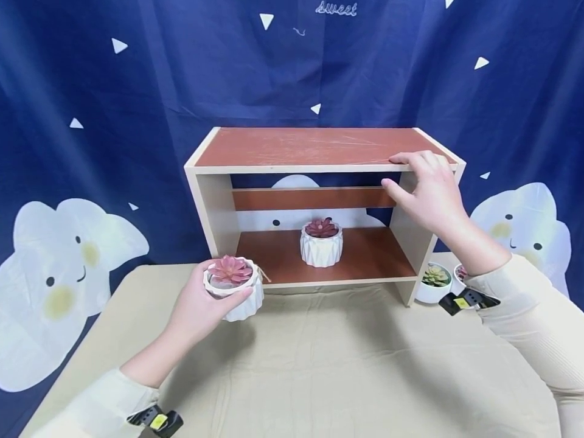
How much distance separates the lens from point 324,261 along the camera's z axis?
588mm

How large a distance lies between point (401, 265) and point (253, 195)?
0.37m

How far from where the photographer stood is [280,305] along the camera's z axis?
2.186 feet

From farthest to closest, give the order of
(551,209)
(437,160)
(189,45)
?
(551,209) > (189,45) > (437,160)

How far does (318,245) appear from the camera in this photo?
570 millimetres

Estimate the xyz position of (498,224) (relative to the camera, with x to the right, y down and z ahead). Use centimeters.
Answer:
(57.4, 1.6, 73.3)

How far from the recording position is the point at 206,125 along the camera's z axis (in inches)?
21.97

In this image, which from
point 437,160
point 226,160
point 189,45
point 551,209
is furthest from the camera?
point 551,209

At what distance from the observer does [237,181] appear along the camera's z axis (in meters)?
0.64

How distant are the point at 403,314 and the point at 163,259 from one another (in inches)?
24.17

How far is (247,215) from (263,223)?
0.05 metres

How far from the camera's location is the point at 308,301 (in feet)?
2.18

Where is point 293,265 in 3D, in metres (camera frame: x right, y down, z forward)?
(0.003, 0.112, 0.619)

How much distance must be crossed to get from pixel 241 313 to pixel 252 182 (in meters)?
0.31

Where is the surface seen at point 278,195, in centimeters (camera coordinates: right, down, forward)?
(-3.0, -5.9, 65.4)

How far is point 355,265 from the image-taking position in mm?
603

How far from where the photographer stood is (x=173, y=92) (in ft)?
1.71

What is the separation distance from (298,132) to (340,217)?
276 mm

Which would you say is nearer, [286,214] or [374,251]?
[374,251]

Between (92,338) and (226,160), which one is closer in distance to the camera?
(226,160)

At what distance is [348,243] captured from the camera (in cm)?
68.5

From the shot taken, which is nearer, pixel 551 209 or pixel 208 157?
pixel 208 157

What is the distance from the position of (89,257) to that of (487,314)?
757 mm
